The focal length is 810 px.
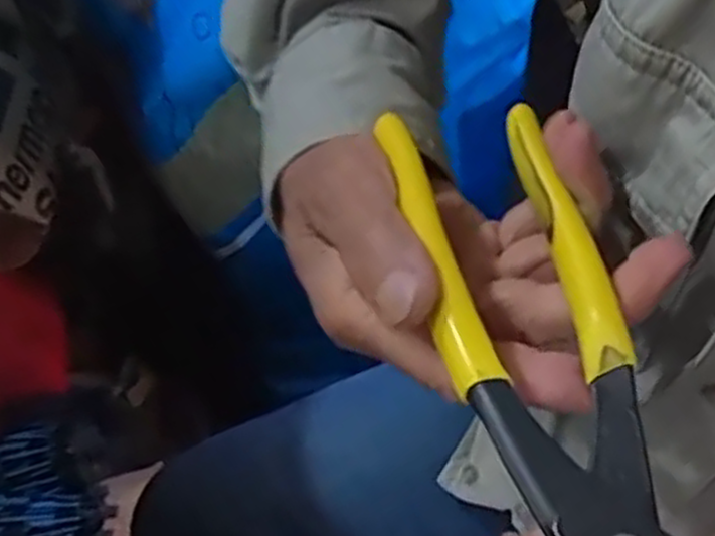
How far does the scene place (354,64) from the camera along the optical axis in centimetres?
27.7

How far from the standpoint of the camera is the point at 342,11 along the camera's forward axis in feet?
0.977

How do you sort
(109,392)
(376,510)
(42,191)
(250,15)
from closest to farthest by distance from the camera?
(250,15)
(376,510)
(42,191)
(109,392)

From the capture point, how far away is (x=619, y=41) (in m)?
0.222

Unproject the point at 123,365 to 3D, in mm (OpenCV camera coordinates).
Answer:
(-257, 110, 947)

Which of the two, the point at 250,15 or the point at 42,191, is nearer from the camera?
the point at 250,15

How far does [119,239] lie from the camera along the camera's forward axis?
3.116 feet

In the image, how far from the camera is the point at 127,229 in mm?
964

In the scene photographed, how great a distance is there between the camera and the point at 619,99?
23.1cm

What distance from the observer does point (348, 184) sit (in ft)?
0.755

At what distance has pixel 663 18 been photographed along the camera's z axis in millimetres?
210

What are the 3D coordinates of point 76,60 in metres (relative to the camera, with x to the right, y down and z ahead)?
(-0.241, -0.180, 0.760)

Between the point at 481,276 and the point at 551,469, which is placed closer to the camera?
the point at 551,469

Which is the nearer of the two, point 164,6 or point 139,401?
point 164,6

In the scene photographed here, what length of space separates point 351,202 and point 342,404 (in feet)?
1.064

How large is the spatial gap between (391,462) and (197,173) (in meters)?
0.313

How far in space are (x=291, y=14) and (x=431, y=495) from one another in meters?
0.297

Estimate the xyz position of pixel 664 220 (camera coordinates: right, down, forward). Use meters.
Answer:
(0.091, -0.014, 0.230)

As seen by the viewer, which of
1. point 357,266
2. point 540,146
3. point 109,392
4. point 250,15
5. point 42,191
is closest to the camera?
point 357,266

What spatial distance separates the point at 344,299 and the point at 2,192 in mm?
511

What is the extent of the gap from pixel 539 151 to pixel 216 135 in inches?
17.43

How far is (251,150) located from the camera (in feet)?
2.166

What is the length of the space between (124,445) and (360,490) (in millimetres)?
554
